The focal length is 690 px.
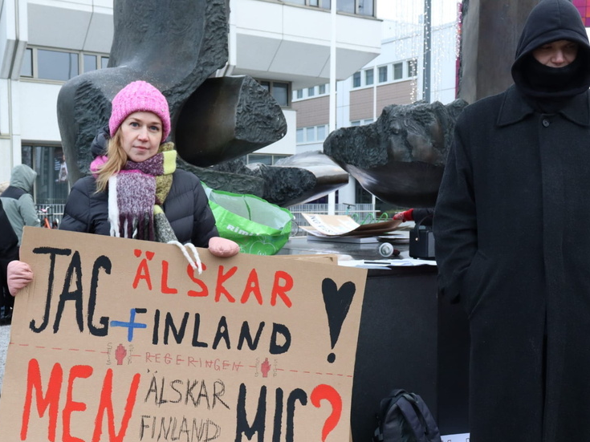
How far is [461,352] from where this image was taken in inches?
141

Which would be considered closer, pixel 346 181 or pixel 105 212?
pixel 105 212

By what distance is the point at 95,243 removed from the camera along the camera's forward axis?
7.76 ft

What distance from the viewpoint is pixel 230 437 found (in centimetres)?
239

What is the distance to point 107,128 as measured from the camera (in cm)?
271

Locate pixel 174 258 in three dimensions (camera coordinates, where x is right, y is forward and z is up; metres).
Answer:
(-0.42, 2.41, -0.13)

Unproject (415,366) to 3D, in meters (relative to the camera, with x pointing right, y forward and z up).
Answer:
(0.58, 3.39, -0.71)

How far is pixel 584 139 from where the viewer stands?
2333 mm

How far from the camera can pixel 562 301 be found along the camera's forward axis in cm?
226

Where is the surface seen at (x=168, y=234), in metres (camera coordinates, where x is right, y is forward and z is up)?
(-0.47, 2.53, -0.05)

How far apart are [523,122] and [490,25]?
2468 mm

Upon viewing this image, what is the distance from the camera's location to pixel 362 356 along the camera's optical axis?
3.26 metres

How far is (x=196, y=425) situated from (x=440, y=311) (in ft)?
5.09

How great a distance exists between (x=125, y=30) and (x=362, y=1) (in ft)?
73.3

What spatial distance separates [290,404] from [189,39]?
2825 mm

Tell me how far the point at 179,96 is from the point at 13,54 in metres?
15.7

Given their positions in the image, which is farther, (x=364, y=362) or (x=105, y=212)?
(x=364, y=362)

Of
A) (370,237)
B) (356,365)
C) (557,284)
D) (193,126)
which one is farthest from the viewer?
(370,237)

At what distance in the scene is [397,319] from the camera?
11.0ft

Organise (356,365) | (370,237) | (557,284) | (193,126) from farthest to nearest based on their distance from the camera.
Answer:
(370,237)
(193,126)
(356,365)
(557,284)

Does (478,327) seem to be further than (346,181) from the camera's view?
No

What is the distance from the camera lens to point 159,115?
2589 millimetres

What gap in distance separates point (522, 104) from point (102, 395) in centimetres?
175
